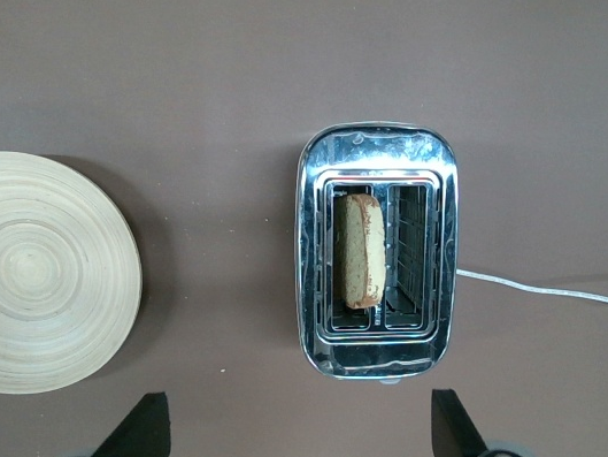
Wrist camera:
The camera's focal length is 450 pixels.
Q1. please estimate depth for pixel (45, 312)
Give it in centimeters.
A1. 59.2

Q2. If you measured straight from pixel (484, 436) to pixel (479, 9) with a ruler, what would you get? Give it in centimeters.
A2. 59.3

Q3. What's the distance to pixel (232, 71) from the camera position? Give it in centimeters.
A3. 56.6

